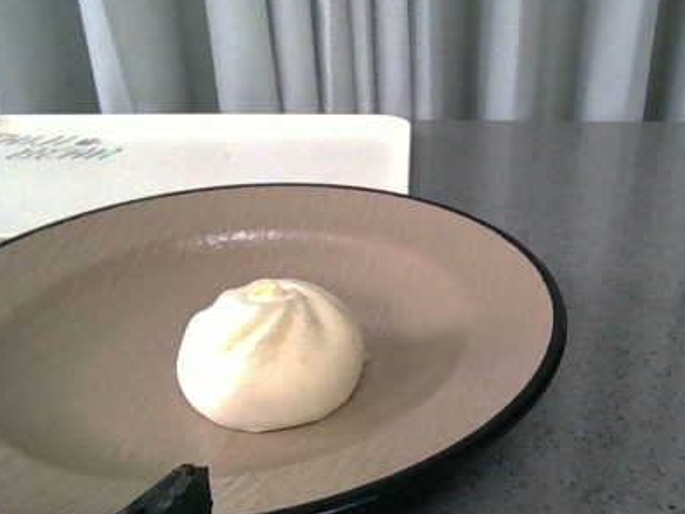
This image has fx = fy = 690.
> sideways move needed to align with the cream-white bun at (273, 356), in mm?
left by 53 millimetres
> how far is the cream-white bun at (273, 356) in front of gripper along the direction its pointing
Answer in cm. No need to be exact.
approx. 10 centimetres
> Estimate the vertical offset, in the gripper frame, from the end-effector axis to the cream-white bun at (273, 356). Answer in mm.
down by 42 millimetres
